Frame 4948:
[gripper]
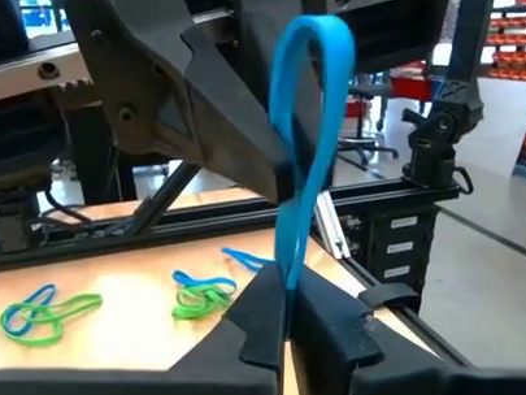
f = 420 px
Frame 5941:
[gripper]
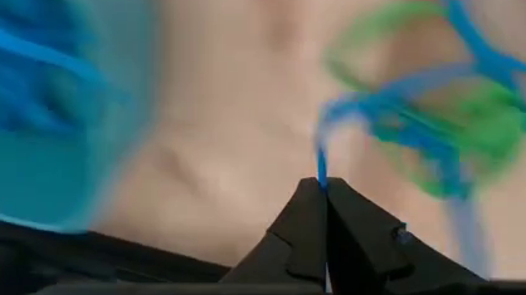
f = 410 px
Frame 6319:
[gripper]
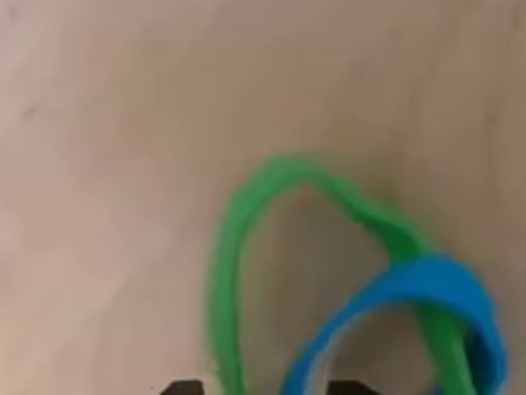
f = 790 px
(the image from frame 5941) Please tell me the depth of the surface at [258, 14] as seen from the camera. ~0.16m.
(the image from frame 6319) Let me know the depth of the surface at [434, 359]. ~0.10m.
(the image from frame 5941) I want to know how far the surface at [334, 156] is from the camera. ~0.18m.
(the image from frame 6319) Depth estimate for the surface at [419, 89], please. ~0.09m.
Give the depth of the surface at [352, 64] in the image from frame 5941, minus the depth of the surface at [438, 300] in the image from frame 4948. -1.62m.
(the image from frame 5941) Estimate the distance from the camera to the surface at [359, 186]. ~0.19m.
